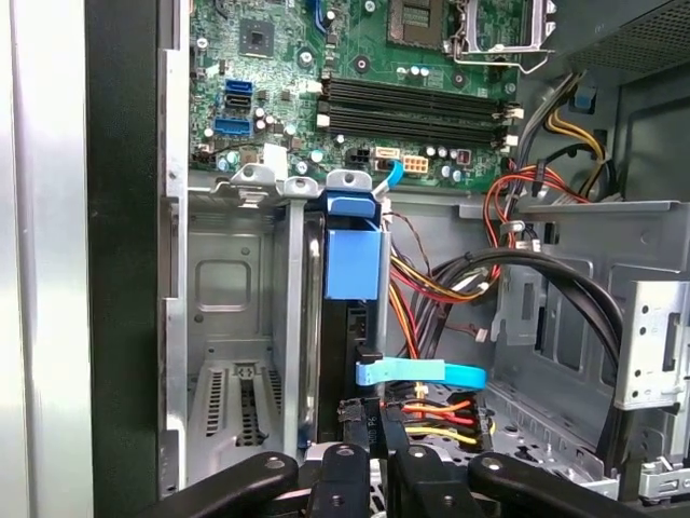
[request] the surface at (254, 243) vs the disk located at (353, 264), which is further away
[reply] surface at (254, 243)
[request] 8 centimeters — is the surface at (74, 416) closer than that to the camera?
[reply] no
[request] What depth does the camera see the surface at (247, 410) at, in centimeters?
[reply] 23.0
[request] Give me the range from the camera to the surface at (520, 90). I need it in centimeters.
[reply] 34.0
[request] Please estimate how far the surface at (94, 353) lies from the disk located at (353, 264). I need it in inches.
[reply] 3.5
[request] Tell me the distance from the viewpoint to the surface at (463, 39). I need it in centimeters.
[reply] 30.7
